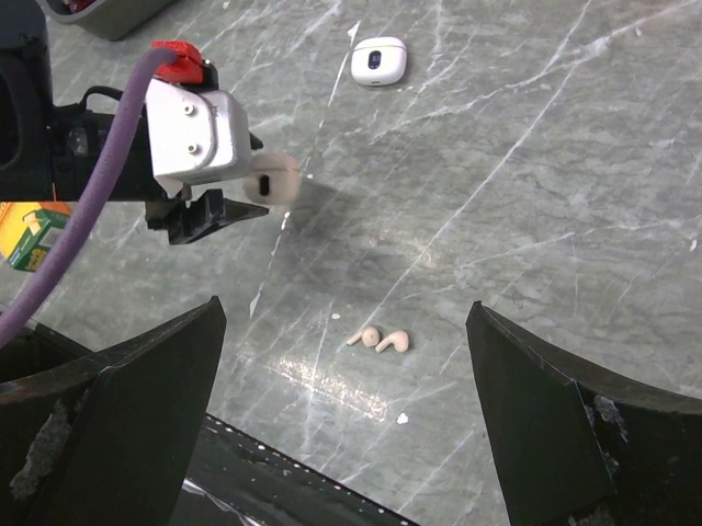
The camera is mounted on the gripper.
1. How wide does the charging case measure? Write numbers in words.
five centimetres
